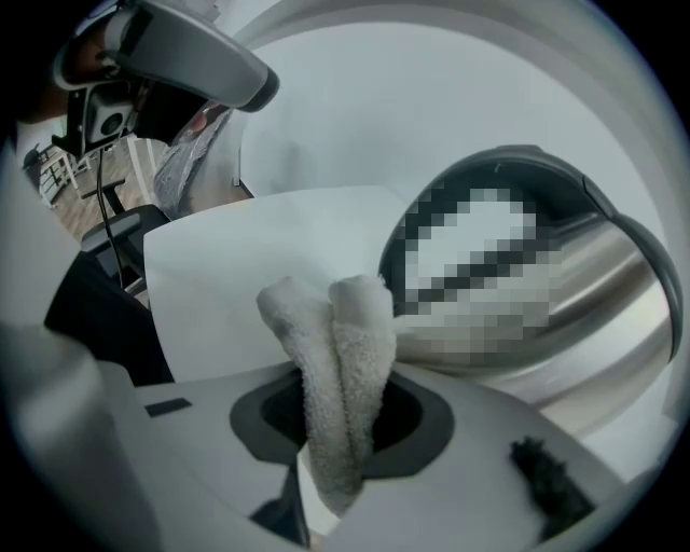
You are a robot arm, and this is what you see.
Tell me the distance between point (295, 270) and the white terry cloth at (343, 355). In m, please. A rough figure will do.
~0.15 meters
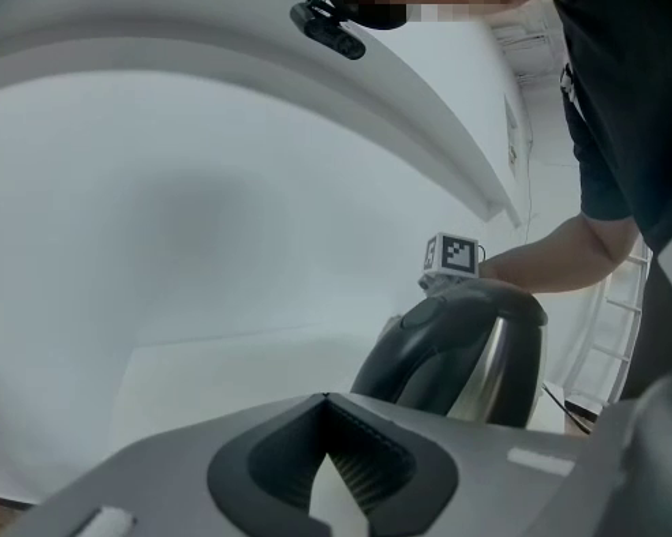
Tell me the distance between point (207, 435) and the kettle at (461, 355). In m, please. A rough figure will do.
~0.14 meters
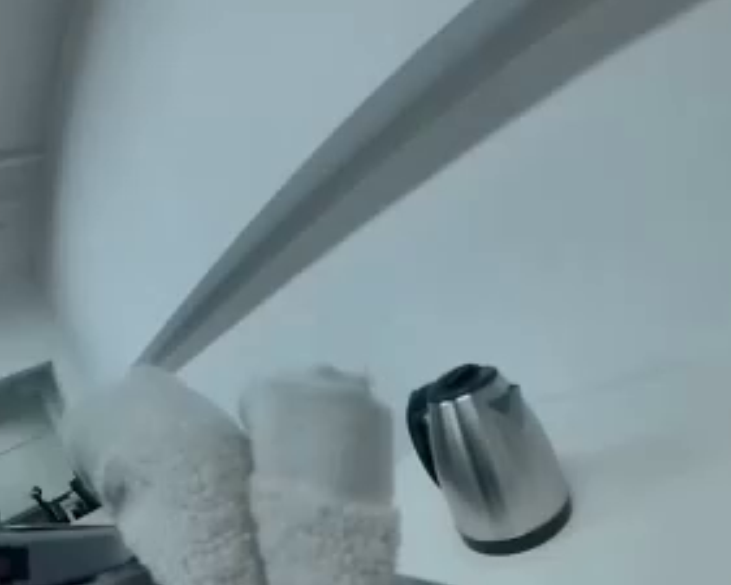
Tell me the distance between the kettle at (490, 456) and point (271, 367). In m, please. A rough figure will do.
~1.08 meters
